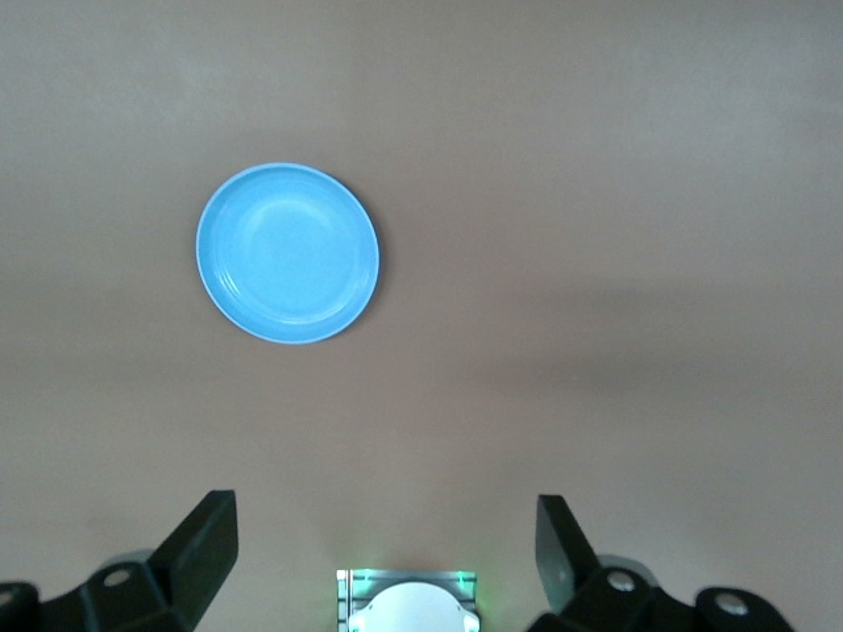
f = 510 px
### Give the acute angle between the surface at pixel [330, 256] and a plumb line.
87°

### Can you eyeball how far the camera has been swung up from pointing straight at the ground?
17°

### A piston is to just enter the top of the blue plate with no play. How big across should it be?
0.187 metres

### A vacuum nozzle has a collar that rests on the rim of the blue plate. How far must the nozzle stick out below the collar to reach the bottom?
0.016 metres

